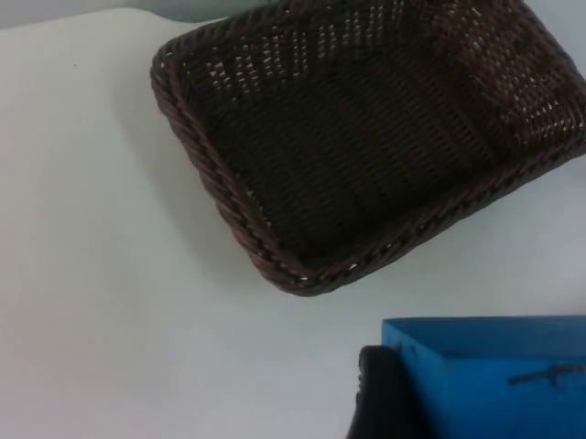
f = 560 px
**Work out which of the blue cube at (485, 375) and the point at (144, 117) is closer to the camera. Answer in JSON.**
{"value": "blue cube at (485, 375)"}

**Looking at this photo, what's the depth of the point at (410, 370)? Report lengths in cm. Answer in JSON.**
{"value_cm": 10.4}

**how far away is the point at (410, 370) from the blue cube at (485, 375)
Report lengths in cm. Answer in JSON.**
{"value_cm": 2.0}

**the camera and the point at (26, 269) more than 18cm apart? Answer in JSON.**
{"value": true}

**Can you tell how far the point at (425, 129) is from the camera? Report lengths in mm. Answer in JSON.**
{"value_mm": 443}

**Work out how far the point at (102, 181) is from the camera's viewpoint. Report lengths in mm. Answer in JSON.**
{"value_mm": 395}

